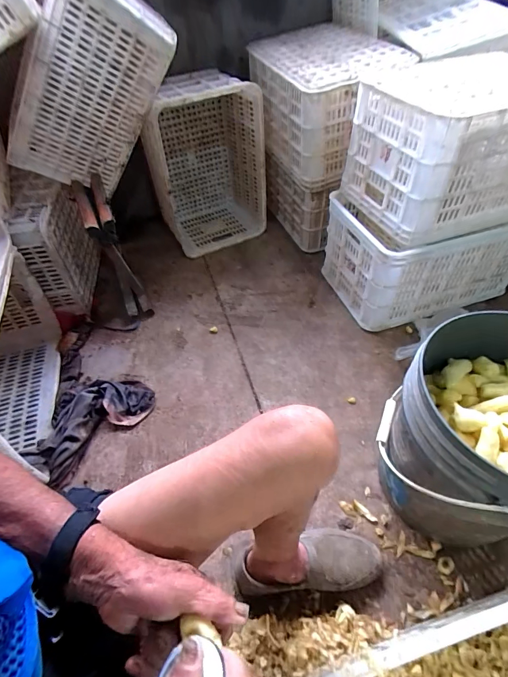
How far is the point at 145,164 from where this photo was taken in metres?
1.42

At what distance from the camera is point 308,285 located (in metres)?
1.20

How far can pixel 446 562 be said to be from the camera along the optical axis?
66.6cm

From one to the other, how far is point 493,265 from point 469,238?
0.631 ft

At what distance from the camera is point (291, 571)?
0.58 meters

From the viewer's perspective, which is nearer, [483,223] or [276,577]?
[276,577]

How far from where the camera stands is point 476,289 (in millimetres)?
1069

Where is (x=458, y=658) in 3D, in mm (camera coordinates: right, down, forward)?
(318, 496, 537)

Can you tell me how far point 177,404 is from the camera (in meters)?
0.94

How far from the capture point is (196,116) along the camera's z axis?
127.3 centimetres

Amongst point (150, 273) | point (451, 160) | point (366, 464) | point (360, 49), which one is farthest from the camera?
point (150, 273)

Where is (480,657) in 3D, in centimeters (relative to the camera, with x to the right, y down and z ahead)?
(35.8, 50.4, 54.7)

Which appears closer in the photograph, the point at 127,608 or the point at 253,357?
the point at 127,608

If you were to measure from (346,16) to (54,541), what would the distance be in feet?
5.97

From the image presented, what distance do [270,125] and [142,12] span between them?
1.553 ft

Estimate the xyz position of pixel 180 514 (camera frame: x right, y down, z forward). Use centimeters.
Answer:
(-7.2, 17.3, 34.2)

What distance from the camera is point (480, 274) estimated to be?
3.340ft

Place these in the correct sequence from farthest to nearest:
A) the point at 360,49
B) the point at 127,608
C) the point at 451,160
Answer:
the point at 360,49
the point at 451,160
the point at 127,608

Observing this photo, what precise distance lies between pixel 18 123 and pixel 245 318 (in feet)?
2.75

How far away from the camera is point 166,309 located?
1.18 meters

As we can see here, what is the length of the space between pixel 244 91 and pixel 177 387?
94.0 centimetres

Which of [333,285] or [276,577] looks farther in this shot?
[333,285]

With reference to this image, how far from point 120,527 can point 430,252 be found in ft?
2.91
